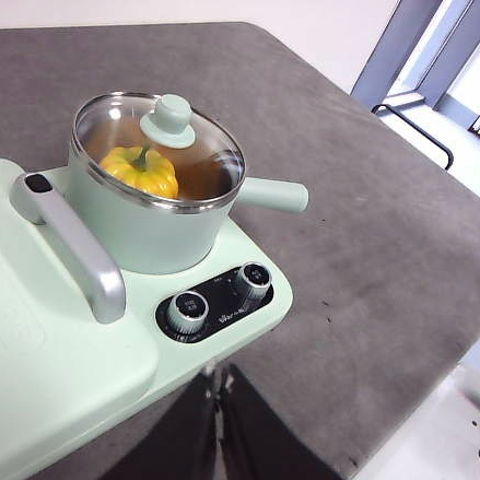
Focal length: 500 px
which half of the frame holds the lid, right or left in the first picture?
left
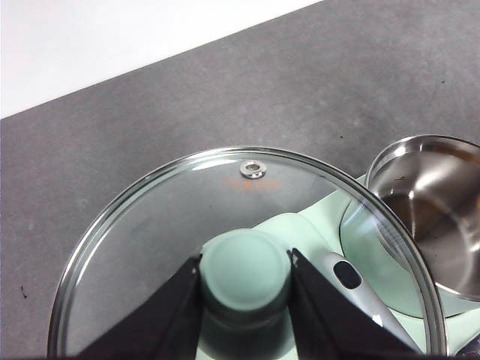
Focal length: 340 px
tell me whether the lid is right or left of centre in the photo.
left
